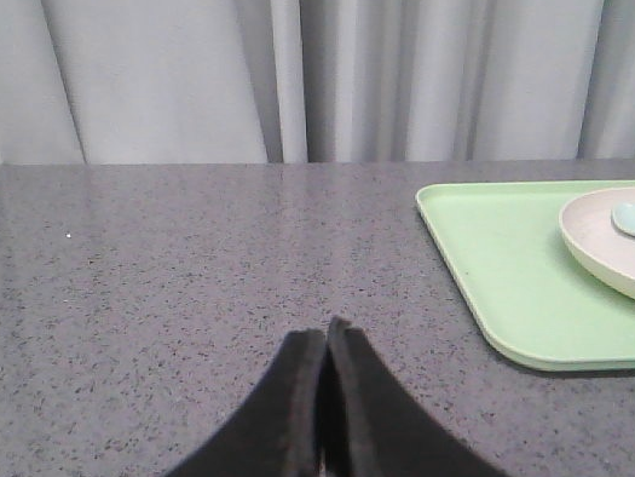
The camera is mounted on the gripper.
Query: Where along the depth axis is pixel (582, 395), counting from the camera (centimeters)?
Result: 31.9cm.
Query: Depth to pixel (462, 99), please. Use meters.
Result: 0.659m.
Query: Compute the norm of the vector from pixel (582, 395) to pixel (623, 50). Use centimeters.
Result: 46.1cm.
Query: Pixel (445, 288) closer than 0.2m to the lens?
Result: No.
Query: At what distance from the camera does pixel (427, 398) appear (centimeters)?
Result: 31.6cm.
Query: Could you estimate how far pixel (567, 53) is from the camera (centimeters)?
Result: 62.3cm.
